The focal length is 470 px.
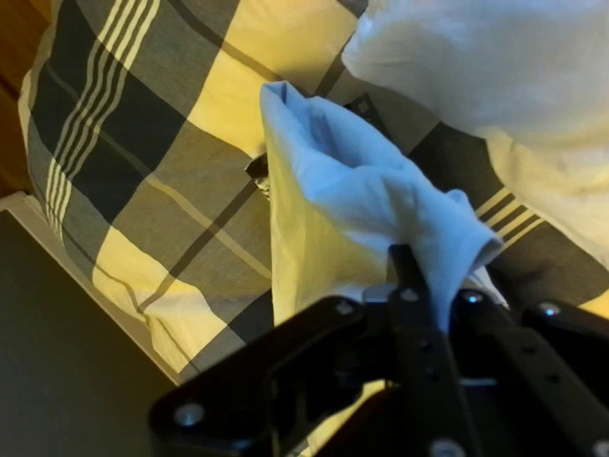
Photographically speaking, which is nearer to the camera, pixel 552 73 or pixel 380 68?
pixel 552 73

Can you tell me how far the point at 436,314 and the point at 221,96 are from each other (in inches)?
11.38

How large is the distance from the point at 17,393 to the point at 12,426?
0.286 feet

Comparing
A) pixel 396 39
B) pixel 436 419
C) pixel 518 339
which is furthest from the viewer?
pixel 396 39

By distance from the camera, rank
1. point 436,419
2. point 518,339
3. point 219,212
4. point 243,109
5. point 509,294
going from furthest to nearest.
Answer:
point 219,212
point 243,109
point 509,294
point 518,339
point 436,419

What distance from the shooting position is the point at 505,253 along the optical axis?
0.32 m

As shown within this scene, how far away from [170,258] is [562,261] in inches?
13.61

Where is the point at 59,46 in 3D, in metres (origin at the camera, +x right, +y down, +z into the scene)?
(-0.222, -0.166, 0.436)

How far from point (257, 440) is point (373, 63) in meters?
0.22

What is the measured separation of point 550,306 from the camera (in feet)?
0.39

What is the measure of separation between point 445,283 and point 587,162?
0.13 m

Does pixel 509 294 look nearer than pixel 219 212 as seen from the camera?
Yes

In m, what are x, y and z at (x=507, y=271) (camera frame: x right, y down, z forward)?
(0.143, 0.030, 0.321)

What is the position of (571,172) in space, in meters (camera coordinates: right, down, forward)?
(0.129, -0.027, 0.219)

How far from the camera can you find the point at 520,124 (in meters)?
0.22

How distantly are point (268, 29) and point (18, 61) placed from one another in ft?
4.92

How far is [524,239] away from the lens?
12.00 inches

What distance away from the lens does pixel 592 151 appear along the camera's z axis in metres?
0.21

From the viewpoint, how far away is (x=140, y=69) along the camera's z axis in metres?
0.39

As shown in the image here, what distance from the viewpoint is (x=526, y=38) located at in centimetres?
20.5

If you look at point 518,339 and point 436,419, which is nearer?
point 436,419

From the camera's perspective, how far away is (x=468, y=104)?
0.24 m

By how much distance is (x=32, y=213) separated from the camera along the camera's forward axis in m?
1.67
